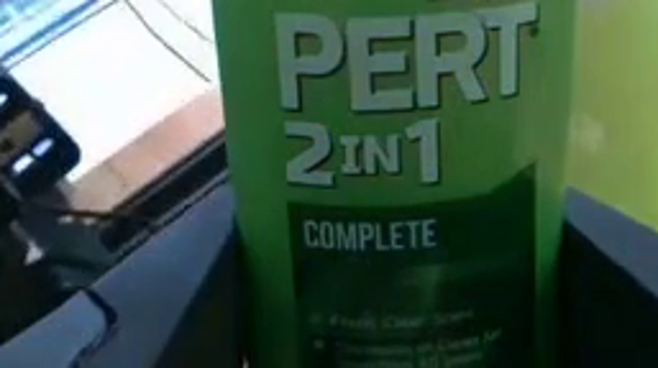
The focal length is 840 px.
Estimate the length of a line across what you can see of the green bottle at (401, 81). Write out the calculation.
Real span ≈ 3.6 cm
Edges: (224, 81), (569, 81)
Span in pixels = 569 - 224 = 345 px
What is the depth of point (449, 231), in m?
0.082
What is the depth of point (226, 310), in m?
0.086
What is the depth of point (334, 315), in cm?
8.6
